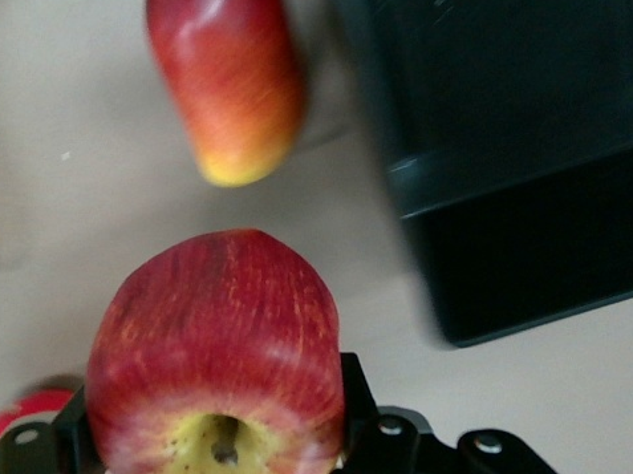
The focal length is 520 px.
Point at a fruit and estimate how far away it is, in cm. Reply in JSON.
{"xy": [215, 392], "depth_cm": 11.0}
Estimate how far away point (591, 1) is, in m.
0.26
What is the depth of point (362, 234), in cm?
30.8
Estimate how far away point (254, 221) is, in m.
0.30
